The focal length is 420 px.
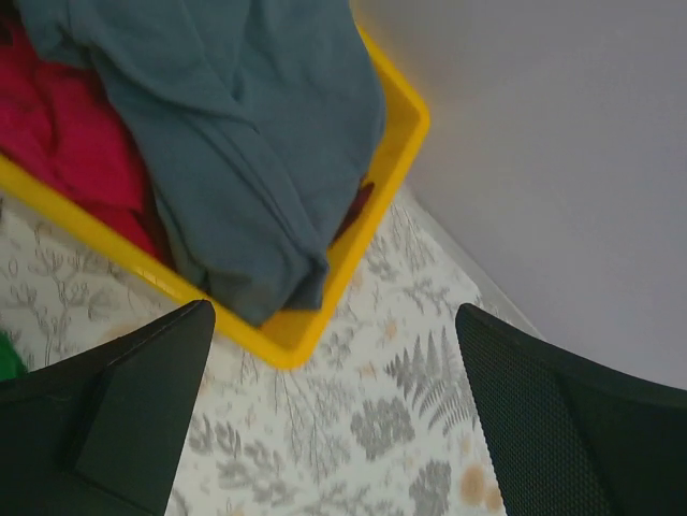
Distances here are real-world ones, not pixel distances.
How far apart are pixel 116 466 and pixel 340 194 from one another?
0.220 metres

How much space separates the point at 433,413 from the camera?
1.329ft

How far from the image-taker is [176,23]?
19.6 centimetres

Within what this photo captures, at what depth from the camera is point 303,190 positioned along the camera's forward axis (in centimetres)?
26.3

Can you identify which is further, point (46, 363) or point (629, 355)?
point (629, 355)

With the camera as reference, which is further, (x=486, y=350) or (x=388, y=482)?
(x=388, y=482)

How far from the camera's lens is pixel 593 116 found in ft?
0.957

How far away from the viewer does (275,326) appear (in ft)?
0.923

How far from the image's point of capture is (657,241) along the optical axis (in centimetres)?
34.8

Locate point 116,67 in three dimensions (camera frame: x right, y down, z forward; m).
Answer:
(-0.102, -0.090, 0.194)

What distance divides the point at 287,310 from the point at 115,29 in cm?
17.9

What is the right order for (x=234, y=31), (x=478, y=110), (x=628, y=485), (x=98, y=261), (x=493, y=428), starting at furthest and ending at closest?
(x=478, y=110) → (x=98, y=261) → (x=234, y=31) → (x=493, y=428) → (x=628, y=485)

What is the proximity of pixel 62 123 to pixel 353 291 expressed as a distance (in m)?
0.240

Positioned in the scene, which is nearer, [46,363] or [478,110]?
[46,363]

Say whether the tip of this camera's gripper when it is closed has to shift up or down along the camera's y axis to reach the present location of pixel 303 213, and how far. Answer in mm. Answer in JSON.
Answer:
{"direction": "up", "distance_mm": 48}

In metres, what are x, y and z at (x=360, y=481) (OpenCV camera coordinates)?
(0.021, 0.183, 0.350)

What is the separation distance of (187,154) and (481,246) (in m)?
0.341

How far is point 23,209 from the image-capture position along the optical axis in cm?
24.0

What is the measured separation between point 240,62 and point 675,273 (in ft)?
1.297

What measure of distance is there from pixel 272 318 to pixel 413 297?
0.169m

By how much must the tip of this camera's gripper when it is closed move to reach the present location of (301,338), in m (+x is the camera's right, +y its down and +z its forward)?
(-0.020, 0.030, 0.116)

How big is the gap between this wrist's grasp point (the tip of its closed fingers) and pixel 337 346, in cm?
20.9

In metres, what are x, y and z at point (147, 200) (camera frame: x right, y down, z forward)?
(-0.104, -0.034, 0.231)

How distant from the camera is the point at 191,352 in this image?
0.428 feet

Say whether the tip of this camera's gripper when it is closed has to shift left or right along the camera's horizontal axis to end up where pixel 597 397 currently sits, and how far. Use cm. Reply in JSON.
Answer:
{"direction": "right", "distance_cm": 4.6}

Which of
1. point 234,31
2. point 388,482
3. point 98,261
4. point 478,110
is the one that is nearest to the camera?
point 234,31

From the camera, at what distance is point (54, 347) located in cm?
24.2
